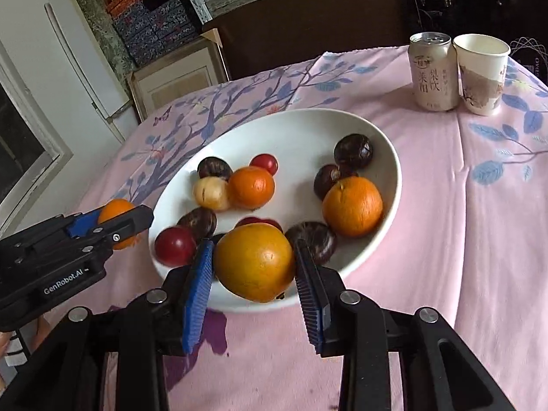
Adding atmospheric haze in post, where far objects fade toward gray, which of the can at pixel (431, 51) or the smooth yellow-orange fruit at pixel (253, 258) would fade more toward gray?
the can
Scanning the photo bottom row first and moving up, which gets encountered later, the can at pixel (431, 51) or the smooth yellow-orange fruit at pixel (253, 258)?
the can
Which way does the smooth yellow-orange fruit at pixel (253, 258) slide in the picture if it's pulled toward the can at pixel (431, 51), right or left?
right
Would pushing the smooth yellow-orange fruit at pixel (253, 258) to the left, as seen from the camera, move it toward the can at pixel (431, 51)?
no
